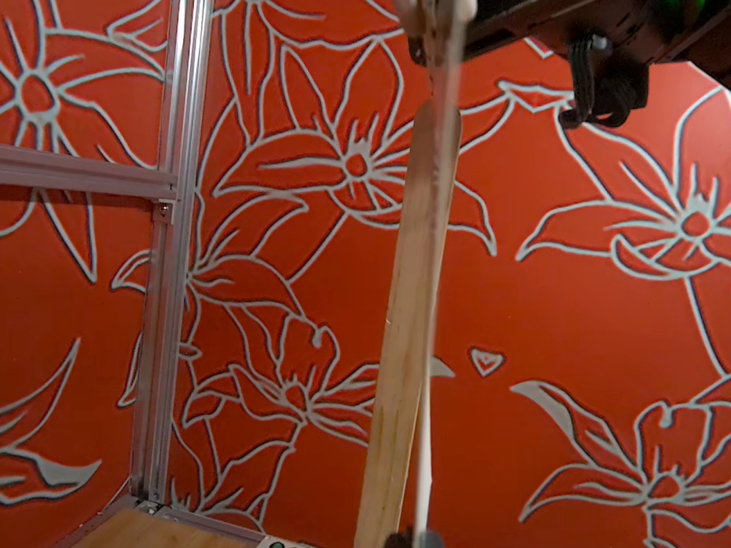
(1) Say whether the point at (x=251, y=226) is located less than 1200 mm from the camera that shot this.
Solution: yes
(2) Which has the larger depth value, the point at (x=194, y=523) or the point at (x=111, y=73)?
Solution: point at (x=194, y=523)
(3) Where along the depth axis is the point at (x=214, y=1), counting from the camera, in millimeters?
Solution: 637
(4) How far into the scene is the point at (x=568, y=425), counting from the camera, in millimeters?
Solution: 550
